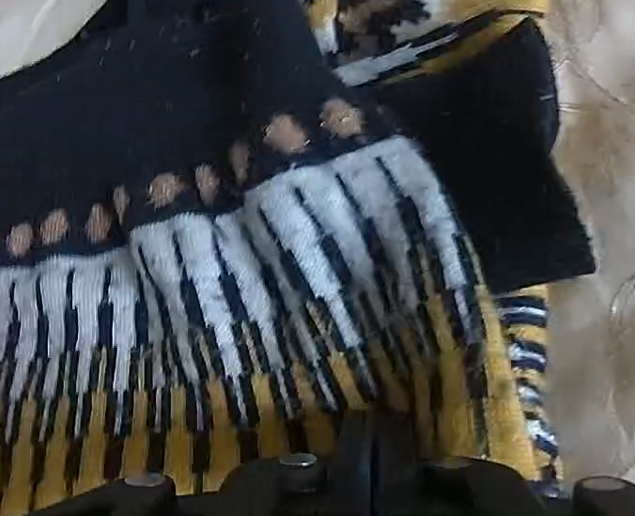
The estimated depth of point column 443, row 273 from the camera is 0.14 m.
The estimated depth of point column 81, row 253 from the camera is 0.20 m.
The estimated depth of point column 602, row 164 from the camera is 0.17 m.
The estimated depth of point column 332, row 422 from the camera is 0.15 m.
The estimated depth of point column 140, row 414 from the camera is 0.17 m.
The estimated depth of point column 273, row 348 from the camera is 0.16 m.
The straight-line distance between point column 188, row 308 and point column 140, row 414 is 0.03 m.
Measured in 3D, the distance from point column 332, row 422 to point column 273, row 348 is 0.02 m.
